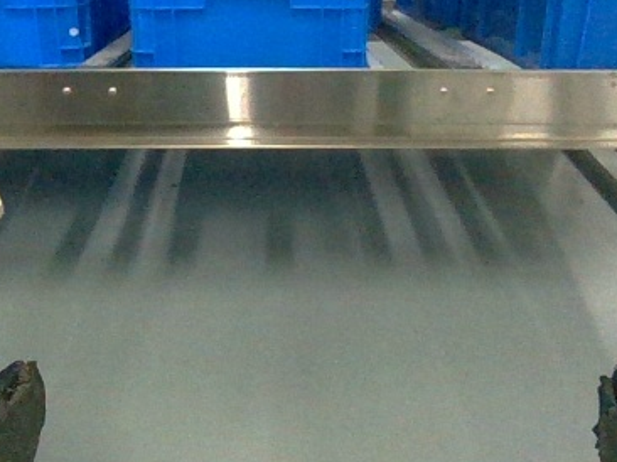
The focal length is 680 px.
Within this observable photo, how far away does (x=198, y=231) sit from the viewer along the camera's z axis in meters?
1.182

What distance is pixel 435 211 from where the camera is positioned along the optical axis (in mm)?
1259

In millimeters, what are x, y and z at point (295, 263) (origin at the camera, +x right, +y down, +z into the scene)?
(-21, 54, 1106)

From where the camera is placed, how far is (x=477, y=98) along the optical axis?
33.44 inches

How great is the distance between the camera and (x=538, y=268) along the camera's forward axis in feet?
3.648

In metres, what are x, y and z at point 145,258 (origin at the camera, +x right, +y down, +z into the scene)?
(-0.271, 0.047, 1.109)

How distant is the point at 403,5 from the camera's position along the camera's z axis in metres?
1.516

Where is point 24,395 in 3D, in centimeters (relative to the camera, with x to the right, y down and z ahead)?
(-3.8, 2.2, 8.8)

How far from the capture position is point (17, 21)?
2.815ft

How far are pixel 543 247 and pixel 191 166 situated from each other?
27.60 inches

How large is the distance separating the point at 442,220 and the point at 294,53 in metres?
0.489

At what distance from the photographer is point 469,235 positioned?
1.197 meters

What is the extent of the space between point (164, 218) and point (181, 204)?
0.189 ft

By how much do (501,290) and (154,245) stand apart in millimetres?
569

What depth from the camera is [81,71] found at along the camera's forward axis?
794 millimetres

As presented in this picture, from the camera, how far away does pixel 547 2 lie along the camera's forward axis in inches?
33.64
